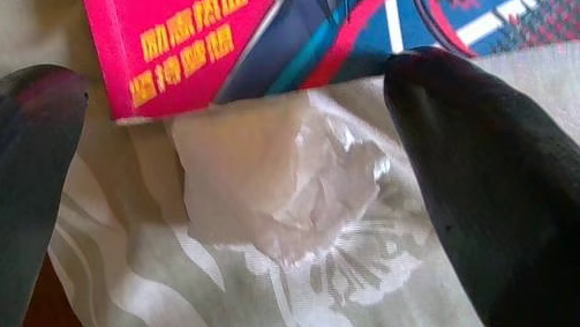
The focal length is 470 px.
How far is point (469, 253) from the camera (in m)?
0.074
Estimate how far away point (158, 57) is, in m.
0.106
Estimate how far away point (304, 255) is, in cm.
11.9
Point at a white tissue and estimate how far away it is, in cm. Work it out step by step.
Position in the image: (286, 169)
Opposite edges: (184, 198), (389, 161)
Span in pixels = sqrt((389 - 184)**2 + (198 - 161)**2) = 208 px
Actual span ~ 5.3 cm
Depth = focal length * actual span / span in pixels = 470 * 5.3 / 208 = 12.0 cm
